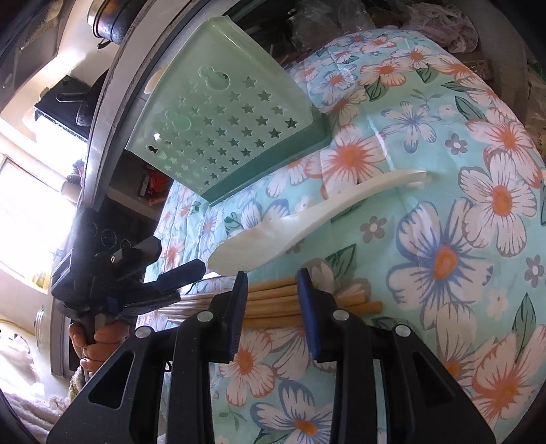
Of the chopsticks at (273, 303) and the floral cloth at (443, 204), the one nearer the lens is the floral cloth.
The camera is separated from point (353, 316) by 7.6 centimeters.
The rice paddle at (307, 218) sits 13.2 centimeters from the camera.
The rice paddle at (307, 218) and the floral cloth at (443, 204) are 8.8 centimeters apart.
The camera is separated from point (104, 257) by 11.6 centimeters.
